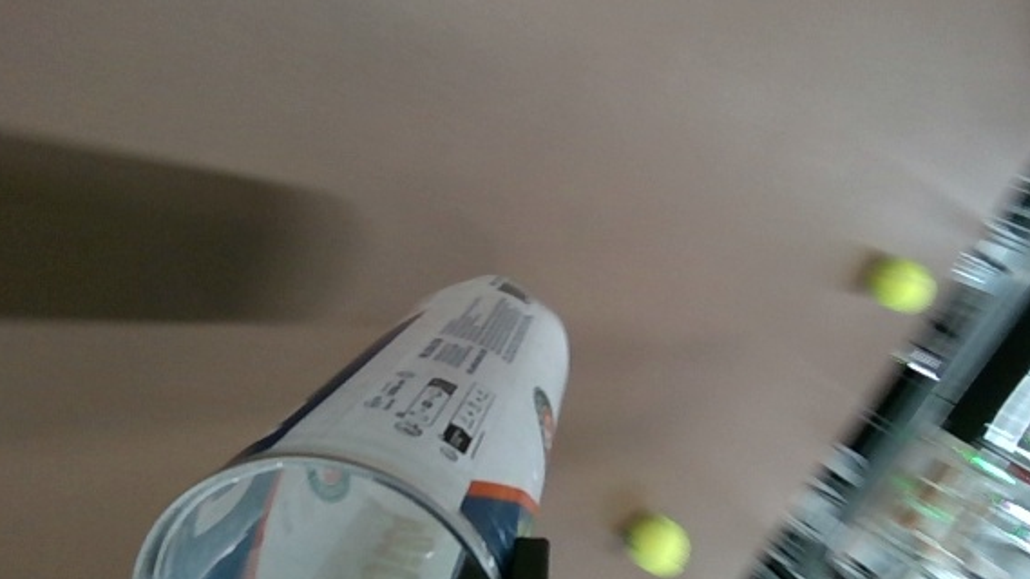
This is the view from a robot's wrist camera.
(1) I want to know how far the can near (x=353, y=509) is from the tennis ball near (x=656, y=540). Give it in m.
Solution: 0.677 m
